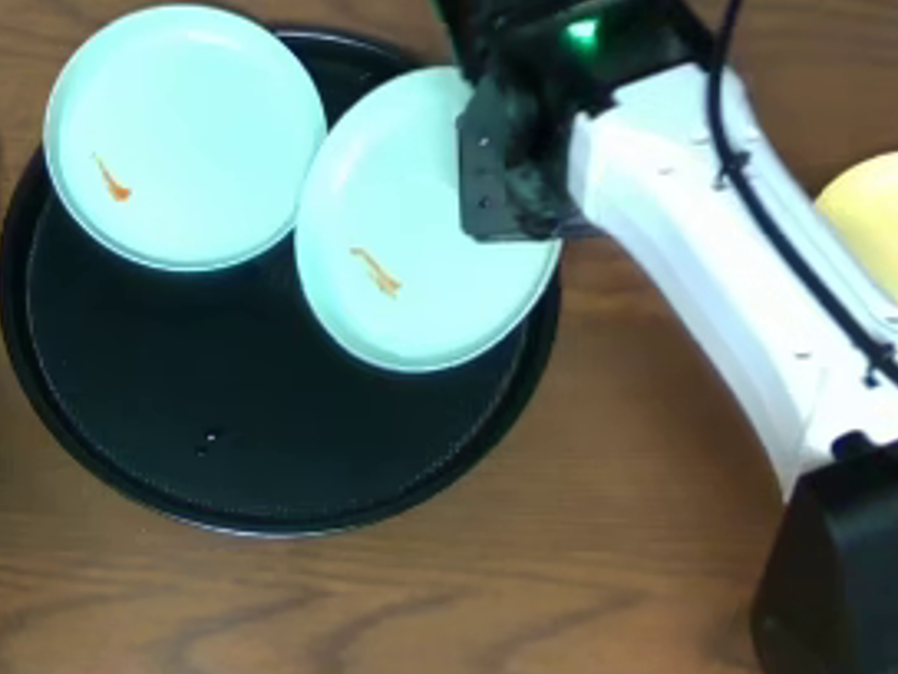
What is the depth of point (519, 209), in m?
0.78
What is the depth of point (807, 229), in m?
0.54
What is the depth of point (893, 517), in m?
0.47
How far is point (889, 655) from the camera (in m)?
0.49
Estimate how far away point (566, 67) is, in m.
0.59
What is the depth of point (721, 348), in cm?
55.8
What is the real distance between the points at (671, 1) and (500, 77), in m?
0.07
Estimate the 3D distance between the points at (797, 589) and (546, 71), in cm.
22.2
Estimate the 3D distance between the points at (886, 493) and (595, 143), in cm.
18.1
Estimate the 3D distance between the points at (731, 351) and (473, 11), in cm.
22.2
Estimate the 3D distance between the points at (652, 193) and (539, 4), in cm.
14.1
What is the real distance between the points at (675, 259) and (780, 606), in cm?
13.3
